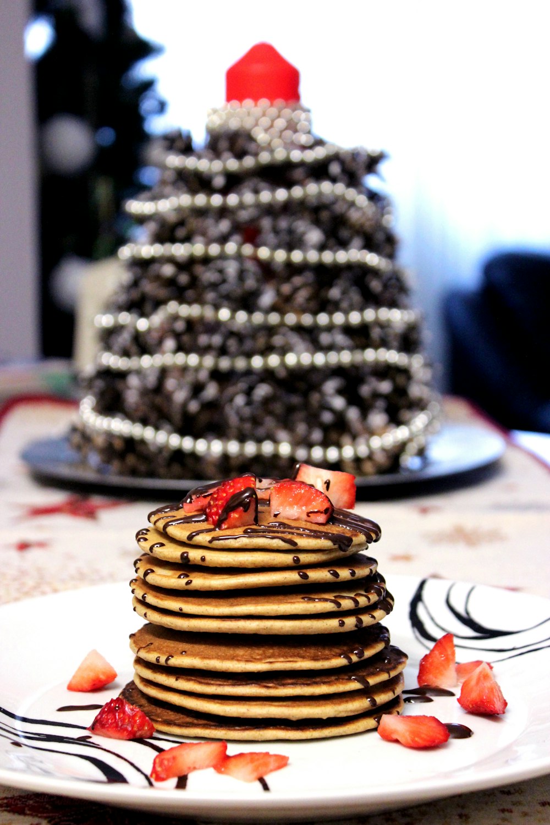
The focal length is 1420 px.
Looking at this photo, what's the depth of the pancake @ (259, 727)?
Approx. 54.5 cm
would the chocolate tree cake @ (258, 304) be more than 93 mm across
Yes
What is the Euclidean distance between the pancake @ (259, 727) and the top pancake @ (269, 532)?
Approx. 7.5 cm
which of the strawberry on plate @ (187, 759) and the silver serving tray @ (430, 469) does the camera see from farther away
The silver serving tray
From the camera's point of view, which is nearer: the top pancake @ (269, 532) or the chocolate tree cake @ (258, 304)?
The top pancake
